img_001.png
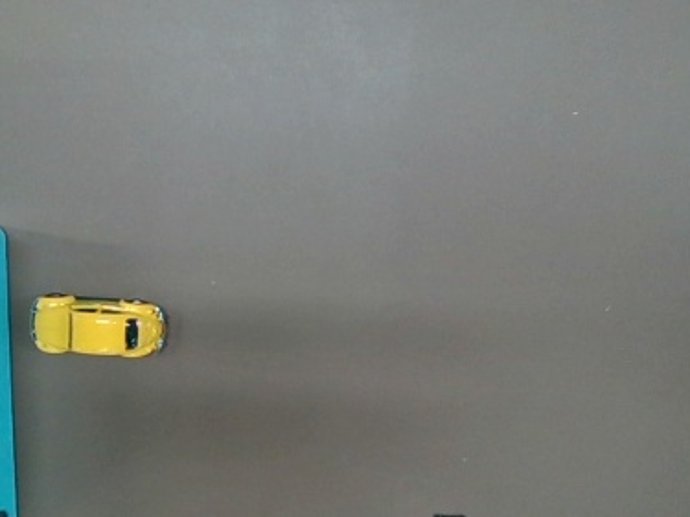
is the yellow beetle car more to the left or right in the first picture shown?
left
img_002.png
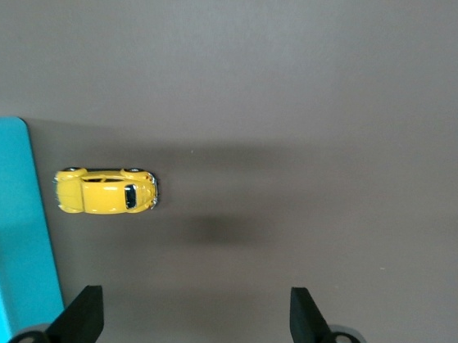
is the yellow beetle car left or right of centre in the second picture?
left
